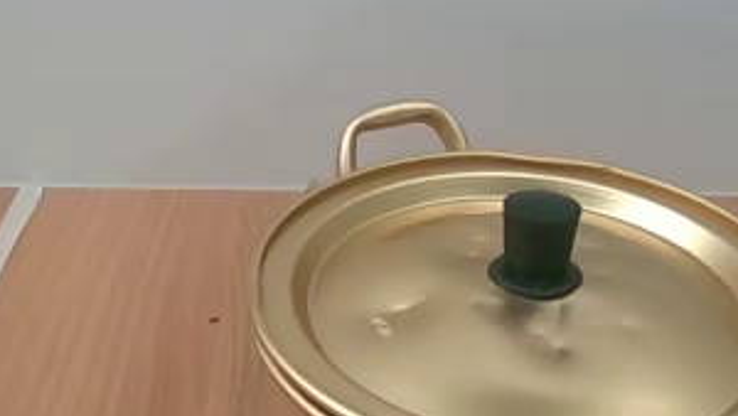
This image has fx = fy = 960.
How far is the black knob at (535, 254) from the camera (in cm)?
28.2
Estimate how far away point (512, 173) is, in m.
0.354
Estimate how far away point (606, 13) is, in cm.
45.6
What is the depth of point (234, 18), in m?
0.455
